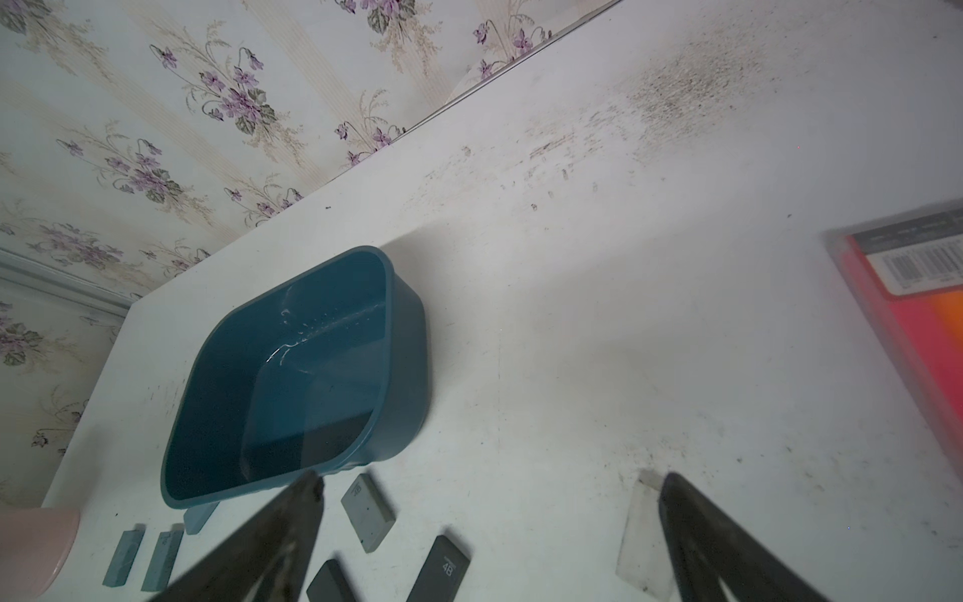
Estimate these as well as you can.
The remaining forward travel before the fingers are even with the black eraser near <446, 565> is 5.7 centimeters.
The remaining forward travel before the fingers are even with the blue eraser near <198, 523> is 13.8 centimeters.
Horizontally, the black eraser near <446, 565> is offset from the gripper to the left.
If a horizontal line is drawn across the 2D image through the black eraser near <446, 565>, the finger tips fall above it.
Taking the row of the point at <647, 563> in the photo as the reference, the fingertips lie above it.
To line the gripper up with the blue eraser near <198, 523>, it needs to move 28.1 centimeters left.
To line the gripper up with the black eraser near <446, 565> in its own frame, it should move 2.5 centimeters left and 14.6 centimeters down.
